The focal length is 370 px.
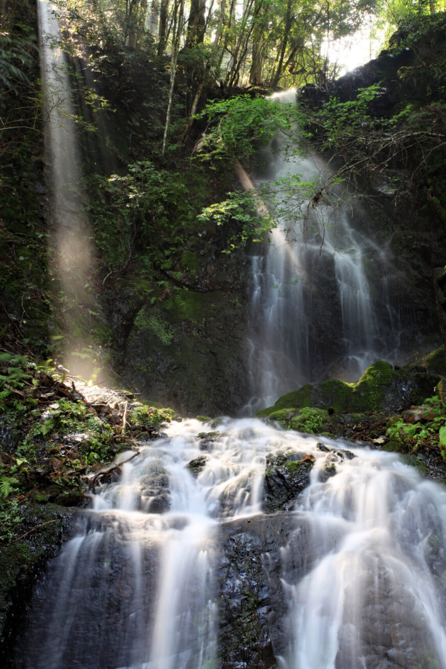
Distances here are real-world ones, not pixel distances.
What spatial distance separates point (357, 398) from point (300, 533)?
4531 millimetres

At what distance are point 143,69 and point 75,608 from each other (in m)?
15.9

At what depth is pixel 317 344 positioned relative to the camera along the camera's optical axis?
11102 millimetres

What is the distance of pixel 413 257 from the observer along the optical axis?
40.1ft

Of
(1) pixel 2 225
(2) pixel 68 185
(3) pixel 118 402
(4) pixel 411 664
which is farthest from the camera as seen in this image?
(2) pixel 68 185

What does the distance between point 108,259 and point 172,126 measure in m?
6.09

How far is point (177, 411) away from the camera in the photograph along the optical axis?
9069 mm

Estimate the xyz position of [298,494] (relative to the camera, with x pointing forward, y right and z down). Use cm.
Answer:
(433, 88, 186)

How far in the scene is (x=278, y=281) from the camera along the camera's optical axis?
1149cm

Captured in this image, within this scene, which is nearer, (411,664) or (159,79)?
(411,664)

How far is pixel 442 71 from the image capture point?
42.3ft

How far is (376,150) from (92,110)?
10500mm

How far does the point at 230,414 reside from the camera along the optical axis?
9.53 m

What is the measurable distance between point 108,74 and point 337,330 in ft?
38.0

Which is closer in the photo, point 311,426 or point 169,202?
point 311,426

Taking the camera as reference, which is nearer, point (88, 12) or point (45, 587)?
point (45, 587)

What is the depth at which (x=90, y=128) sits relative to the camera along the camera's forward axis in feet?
35.1

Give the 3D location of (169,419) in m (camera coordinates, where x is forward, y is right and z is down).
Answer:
(6.78, -0.97, 1.55)

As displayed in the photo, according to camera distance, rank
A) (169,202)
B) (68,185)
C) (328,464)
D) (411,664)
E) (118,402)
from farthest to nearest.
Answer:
(169,202)
(68,185)
(118,402)
(328,464)
(411,664)

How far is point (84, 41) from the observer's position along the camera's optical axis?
11724 millimetres

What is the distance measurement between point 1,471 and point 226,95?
1617 cm

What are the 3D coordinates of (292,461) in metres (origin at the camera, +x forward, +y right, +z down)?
(4.77, 0.89, 1.62)

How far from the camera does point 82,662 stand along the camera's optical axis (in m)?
2.89
